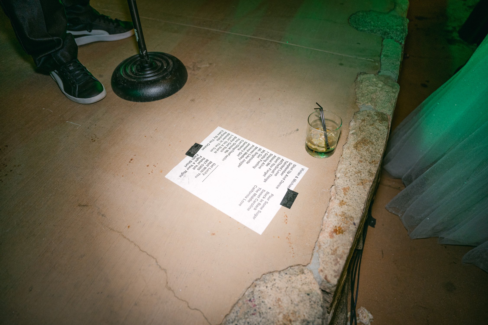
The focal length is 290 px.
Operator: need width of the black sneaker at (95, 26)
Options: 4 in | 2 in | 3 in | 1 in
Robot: 4 in
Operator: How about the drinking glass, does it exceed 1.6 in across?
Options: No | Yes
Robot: Yes
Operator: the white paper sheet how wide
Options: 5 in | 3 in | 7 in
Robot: 7 in
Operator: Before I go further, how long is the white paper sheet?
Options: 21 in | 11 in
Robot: 11 in
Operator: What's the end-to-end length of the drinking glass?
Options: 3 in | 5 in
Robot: 5 in
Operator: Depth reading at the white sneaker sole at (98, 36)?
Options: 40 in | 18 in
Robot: 40 in
